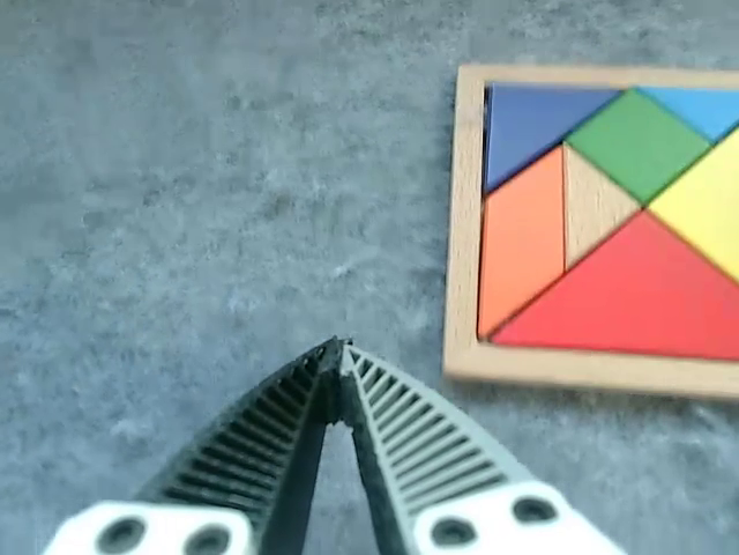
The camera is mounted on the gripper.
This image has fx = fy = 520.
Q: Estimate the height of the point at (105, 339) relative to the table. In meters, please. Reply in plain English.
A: Its height is 0.000 meters.
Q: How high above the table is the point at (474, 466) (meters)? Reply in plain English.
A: Its height is 0.070 meters.
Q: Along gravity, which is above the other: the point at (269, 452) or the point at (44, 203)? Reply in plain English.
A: The point at (269, 452) is higher.
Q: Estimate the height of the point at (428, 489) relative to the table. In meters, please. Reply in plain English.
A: Its height is 0.073 meters.
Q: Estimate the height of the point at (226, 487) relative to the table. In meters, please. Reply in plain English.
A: Its height is 0.075 meters.
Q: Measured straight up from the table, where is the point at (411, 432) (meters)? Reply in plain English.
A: It's 0.063 meters up.
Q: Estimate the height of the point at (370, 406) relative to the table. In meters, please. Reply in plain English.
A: It's 0.056 meters up.
